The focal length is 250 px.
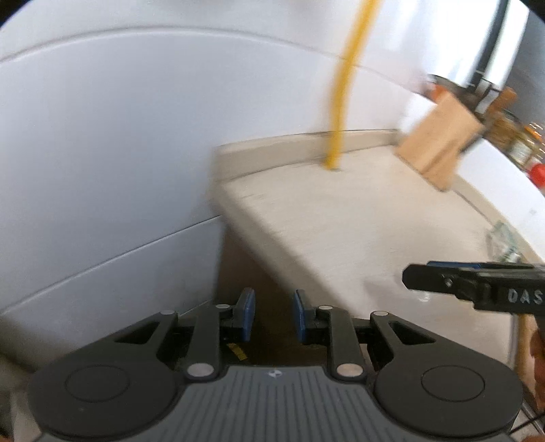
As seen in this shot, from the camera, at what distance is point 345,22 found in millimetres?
242

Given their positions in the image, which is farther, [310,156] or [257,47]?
[310,156]

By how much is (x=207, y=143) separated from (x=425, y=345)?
0.880 ft

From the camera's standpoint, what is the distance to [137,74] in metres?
0.154

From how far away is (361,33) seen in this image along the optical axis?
0.258 metres

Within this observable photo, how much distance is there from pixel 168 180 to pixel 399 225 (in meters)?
0.310

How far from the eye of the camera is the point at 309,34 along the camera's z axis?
0.756ft

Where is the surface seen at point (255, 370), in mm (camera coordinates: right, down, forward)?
(-5, 36, 60)

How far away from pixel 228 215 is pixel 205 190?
4.4 cm

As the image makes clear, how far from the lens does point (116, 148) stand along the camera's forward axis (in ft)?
0.615

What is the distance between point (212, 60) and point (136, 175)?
0.134 m

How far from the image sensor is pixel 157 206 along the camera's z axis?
271mm

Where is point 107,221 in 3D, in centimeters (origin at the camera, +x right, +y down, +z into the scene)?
(-17.9, -1.4, 22.8)

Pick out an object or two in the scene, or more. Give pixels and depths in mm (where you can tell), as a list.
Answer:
- crumpled greenish scrap [504,238]
- wooden block [439,146]: 461 mm
- yellow pipe [341,102]: 333 mm
- beige countertop [341,221]: 302 mm

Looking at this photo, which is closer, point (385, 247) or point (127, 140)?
point (127, 140)

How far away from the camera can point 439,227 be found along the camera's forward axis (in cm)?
37.6

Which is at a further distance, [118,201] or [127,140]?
[118,201]

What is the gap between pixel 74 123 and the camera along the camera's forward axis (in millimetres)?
141
